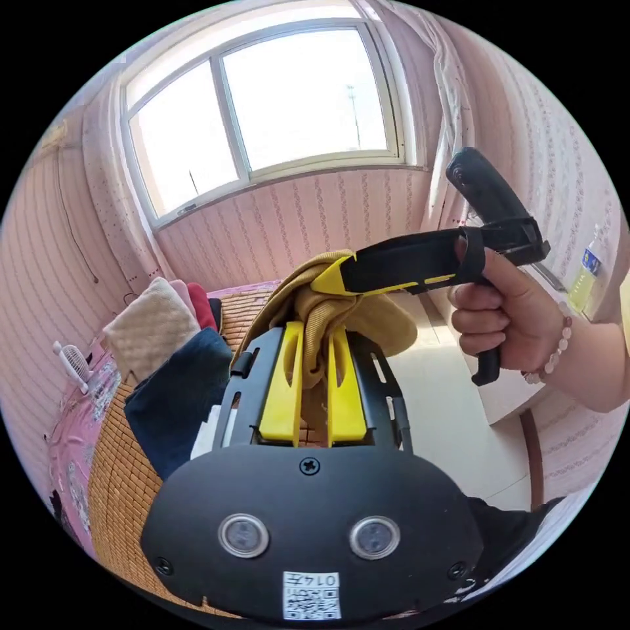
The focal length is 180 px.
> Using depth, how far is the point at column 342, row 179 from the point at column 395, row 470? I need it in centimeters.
116.4 centimeters
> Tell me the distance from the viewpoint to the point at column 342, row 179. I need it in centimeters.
84.8 centimeters
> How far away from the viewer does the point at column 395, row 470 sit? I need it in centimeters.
4.3 centimeters
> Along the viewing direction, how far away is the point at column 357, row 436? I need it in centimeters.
6.1 centimeters
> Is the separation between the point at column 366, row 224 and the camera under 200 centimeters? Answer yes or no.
yes
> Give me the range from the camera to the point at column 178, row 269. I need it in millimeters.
1348 millimeters
